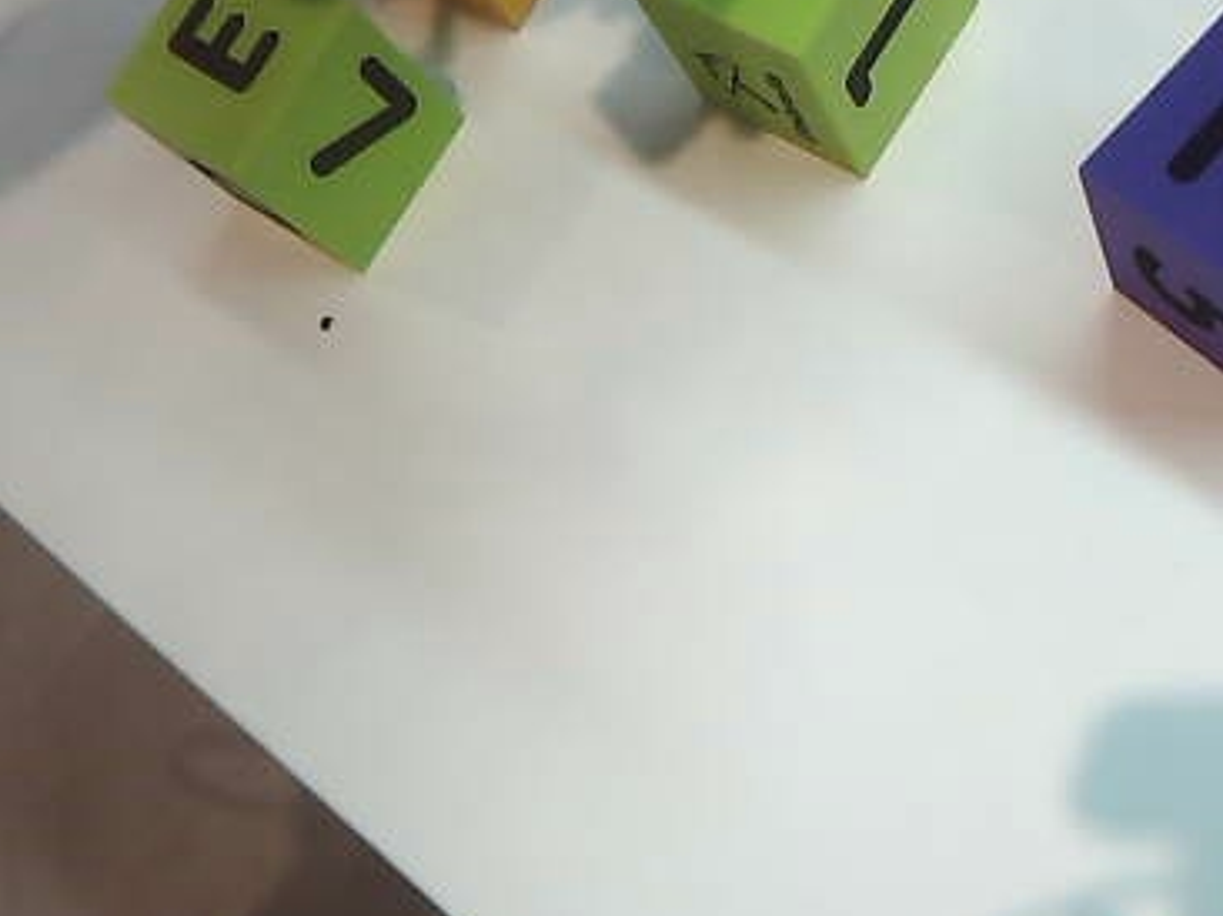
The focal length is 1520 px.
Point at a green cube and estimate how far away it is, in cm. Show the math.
Location: (258, 75)
Edge pixels: (229, 190), (353, 3)
Span in pixels = sqrt((353 - 229)^2 + (190 - 3)^2) = 224 px
Real span: about 5.2 cm
Distance from the camera = focal length * real span / span in pixels = 1520 * 5.2 / 224 = 35.3 cm
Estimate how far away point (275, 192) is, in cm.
36.3
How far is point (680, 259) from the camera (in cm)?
36.9
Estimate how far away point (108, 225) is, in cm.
43.2
